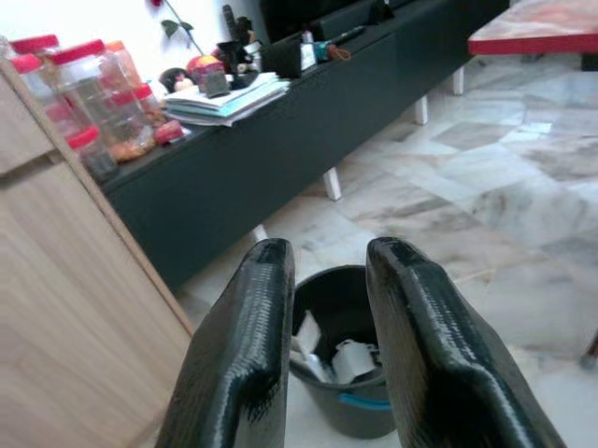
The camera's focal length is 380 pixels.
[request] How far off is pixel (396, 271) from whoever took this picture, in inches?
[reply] 3.0 in
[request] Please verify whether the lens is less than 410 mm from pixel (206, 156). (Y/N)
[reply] N
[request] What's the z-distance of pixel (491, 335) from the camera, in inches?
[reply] 2.4 in
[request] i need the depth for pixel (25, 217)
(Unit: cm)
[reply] 61.2 cm
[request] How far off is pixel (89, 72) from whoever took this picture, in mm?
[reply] 876 mm
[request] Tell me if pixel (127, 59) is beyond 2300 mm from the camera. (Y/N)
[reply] N
